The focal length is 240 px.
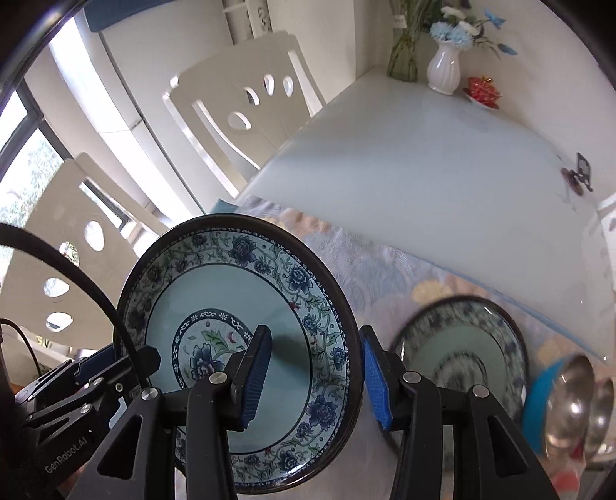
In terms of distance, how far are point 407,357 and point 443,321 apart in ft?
0.16

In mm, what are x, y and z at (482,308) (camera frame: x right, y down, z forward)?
(175, 36, 191)

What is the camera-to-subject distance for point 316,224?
0.26 m

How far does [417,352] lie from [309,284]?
0.14m

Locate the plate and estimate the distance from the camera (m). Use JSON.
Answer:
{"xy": [216, 292], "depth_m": 0.139}

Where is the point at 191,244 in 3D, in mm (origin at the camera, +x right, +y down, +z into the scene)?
(-78, -18, 141)

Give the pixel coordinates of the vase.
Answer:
(444,69)

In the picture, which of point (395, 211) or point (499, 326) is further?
point (395, 211)

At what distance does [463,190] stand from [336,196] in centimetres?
19.0

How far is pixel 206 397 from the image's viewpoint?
65mm

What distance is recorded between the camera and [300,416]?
0.362 feet

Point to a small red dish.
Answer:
[481, 90]

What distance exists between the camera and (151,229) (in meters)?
0.38

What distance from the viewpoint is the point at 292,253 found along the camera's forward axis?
12.9cm

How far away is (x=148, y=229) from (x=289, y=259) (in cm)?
39.3

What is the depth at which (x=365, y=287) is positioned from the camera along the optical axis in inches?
8.86

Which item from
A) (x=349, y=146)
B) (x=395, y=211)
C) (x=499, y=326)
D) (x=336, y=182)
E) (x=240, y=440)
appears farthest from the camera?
(x=349, y=146)

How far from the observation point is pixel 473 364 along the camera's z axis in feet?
0.59

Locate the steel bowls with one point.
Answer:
(569, 400)

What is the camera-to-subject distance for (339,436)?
0.10 metres

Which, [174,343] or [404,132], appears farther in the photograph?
[404,132]
